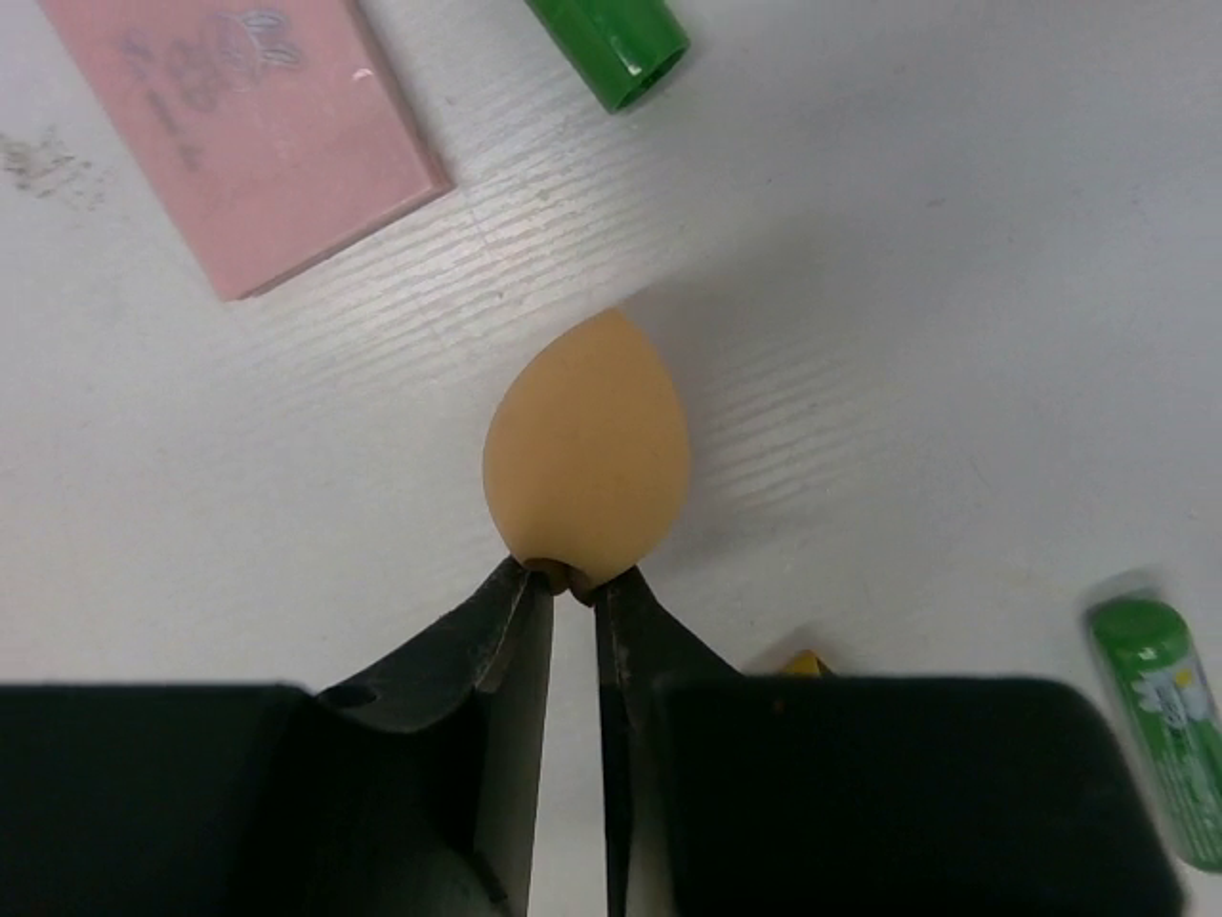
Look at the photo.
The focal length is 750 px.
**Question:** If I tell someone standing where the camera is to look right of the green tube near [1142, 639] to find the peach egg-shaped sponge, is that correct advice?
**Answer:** No

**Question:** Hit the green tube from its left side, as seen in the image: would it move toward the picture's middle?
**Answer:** No

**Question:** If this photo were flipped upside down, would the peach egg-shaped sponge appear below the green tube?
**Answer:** Yes

